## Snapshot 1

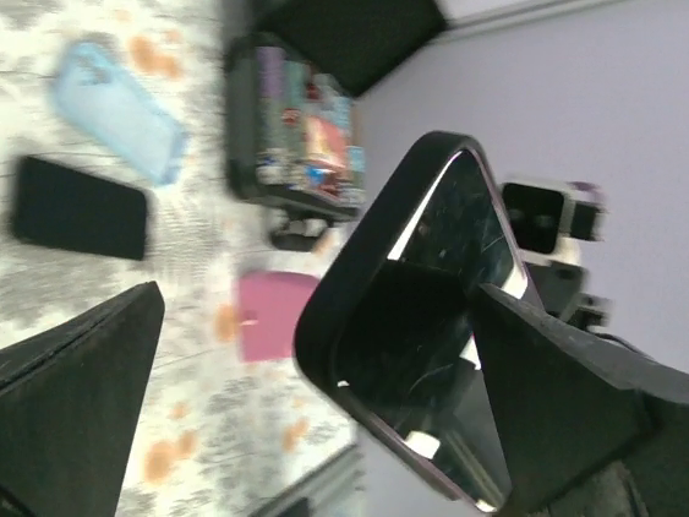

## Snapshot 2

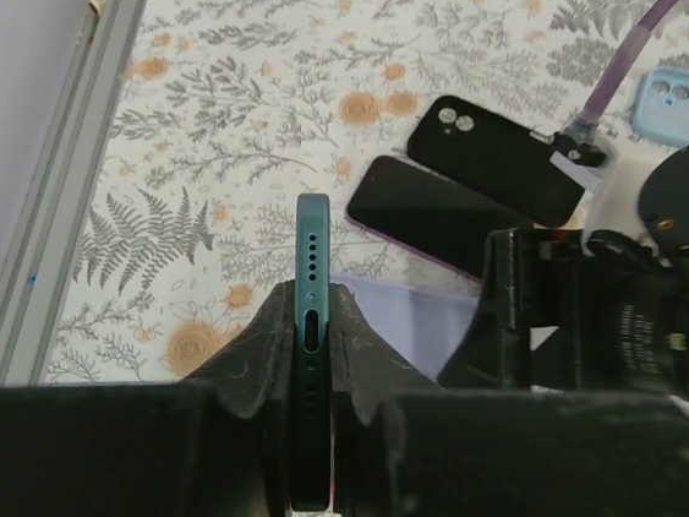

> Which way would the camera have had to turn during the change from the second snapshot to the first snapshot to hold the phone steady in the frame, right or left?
left
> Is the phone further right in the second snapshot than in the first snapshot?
yes
